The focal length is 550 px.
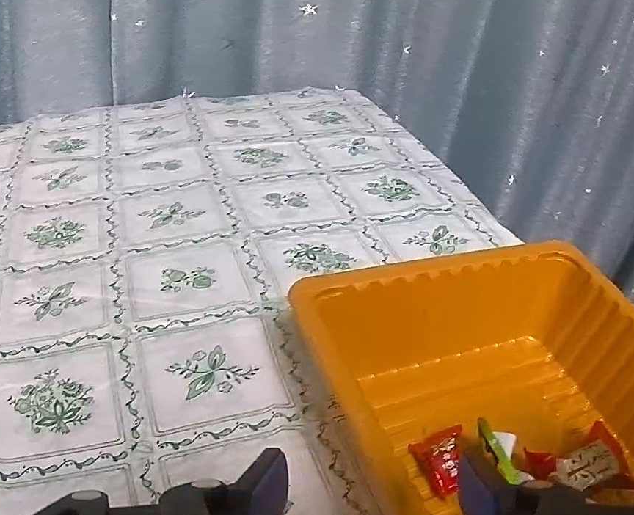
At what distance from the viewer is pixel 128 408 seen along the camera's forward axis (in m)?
0.293

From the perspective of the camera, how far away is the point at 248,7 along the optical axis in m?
0.685

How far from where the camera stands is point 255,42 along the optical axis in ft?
2.329

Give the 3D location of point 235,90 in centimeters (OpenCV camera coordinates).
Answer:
(-11.7, -23.8, 75.1)

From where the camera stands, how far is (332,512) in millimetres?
255

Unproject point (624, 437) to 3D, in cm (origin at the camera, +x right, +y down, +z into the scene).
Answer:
(19.7, 11.2, 30.0)

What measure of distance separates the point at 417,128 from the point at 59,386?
0.768m

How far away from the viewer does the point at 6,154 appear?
0.520 metres

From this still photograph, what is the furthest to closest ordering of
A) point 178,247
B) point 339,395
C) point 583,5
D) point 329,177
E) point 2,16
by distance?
point 583,5 → point 2,16 → point 329,177 → point 178,247 → point 339,395

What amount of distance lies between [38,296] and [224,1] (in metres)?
0.496

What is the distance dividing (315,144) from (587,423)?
390 millimetres

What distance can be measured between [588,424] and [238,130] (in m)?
0.454

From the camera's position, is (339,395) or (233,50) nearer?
(339,395)

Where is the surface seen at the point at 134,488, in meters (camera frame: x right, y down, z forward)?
(-0.096, 0.115, 0.253)

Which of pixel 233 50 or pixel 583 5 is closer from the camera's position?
pixel 233 50

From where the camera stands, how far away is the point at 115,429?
11.05 inches

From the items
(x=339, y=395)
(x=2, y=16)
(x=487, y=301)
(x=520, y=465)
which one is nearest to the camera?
(x=339, y=395)

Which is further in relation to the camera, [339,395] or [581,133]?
[581,133]

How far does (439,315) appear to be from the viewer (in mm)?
334

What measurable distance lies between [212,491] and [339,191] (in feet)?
1.379

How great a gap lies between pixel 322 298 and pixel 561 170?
3.322 feet

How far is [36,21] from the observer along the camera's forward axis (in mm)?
546

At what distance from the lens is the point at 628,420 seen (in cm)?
29.9
